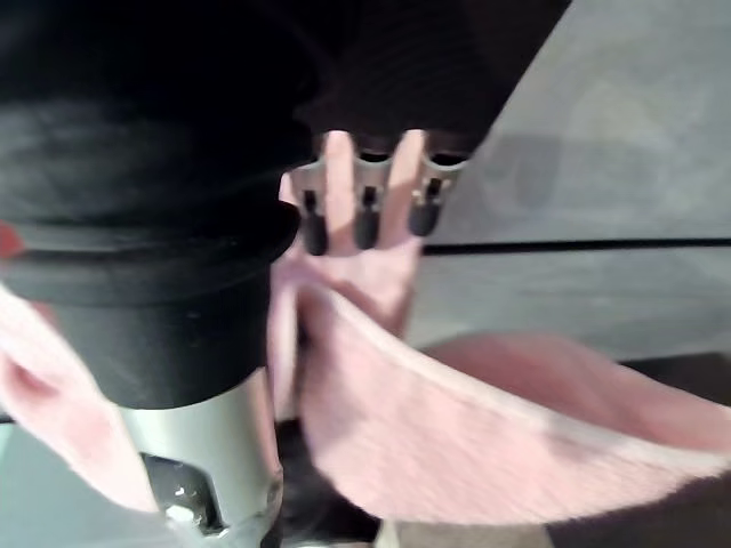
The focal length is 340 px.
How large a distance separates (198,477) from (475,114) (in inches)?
4.75

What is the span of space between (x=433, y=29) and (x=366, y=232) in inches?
3.55

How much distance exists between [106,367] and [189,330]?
0.068 feet

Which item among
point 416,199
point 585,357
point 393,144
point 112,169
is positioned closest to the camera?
point 112,169

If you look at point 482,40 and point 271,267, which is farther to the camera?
point 271,267

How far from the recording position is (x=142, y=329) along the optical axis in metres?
0.07

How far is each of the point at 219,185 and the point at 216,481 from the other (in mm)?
86

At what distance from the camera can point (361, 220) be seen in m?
0.14

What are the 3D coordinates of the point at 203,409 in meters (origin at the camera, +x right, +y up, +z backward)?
(-0.038, -0.031, -0.087)

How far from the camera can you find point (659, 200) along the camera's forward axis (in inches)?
10.60

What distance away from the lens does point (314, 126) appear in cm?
7.9

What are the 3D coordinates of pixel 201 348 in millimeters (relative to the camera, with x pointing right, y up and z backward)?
(-35, -14, -79)

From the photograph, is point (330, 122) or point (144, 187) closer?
point (144, 187)

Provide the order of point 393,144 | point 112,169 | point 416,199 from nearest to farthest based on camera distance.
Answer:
point 112,169, point 393,144, point 416,199

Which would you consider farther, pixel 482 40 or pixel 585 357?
pixel 585 357

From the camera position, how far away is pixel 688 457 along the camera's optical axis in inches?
4.58

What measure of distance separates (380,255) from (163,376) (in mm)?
113

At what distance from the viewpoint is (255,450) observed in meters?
0.10

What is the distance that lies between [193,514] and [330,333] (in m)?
0.07

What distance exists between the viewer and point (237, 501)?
0.343 feet

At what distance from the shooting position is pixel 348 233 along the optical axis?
165mm

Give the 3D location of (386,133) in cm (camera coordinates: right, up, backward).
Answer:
(0.8, 4.1, -9.0)

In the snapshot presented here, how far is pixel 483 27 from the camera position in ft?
0.20
